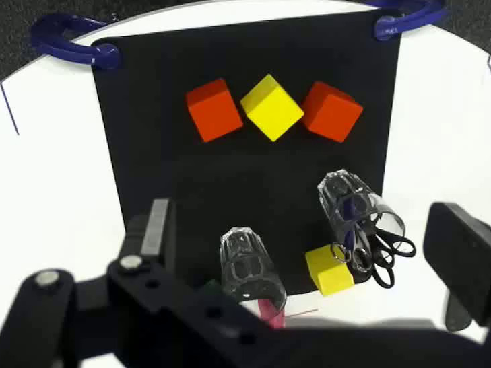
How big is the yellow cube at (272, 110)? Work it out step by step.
True size ≈ 6.4 cm
Endpoints: (252, 88), (288, 128)
Apparent size = √((288 − 252)² + (128 − 88)²) = 54 px
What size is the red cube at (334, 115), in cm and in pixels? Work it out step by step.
True size ≈ 6.5 cm
Endpoints: (304, 100), (353, 124)
Apparent size = √((353 − 304)² + (124 − 100)²) = 55 px
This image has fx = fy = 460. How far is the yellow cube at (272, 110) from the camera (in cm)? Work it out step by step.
Depth = focal length × true size / apparent size = 460 × 6.4 / 54 = 54.5 cm
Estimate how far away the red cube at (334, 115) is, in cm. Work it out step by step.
Depth = focal length × true size / apparent size = 460 × 6.5 / 55 = 54.4 cm
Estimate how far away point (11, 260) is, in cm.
64.4
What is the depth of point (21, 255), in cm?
64.3
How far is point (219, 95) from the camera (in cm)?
51.4
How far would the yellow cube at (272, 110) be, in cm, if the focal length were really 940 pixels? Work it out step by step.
Depth = focal length × true size / apparent size = 940 × 6.4 / 54 = 111.4 cm
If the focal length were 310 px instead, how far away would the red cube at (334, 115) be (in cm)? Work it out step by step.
Depth = focal length × true size / apparent size = 310 × 6.5 / 55 = 36.6 cm
